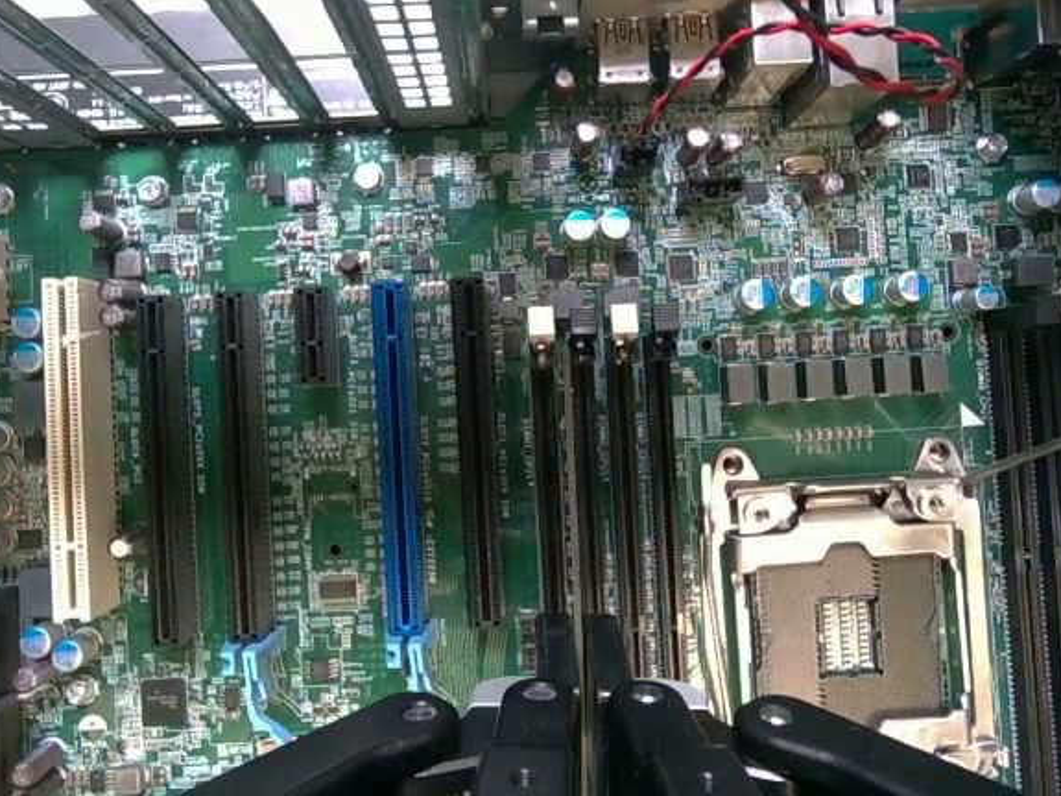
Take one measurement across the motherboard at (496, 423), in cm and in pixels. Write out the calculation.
True size ≈ 26.2 cm
Edge pixels: (11, 430), (991, 417)
Apparent size = √((991 - 11)² + (430 - 417)²) = 980 px
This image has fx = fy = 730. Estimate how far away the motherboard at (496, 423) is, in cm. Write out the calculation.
Depth = focal length · true size / apparent size = 730 · 26.2 / 980 = 19.5 cm
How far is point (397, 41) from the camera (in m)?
0.148
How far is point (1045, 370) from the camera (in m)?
0.191
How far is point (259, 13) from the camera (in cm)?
13.7
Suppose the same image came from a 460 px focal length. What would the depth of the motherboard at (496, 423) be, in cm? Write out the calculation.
Depth = focal length · true size / apparent size = 460 · 26.2 / 980 = 12.3 cm
